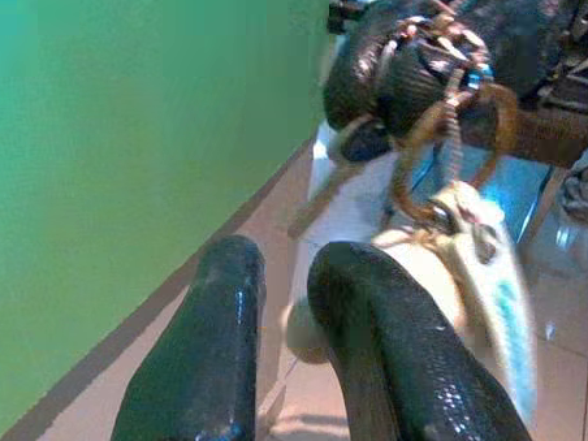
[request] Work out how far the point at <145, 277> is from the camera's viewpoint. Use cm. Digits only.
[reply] 39.1
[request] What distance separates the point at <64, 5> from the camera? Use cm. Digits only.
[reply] 24.4
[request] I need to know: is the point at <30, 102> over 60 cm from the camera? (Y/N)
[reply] N.
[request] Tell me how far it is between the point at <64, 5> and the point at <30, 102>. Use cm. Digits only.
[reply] 4.9
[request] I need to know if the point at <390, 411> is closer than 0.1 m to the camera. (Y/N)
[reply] Y.
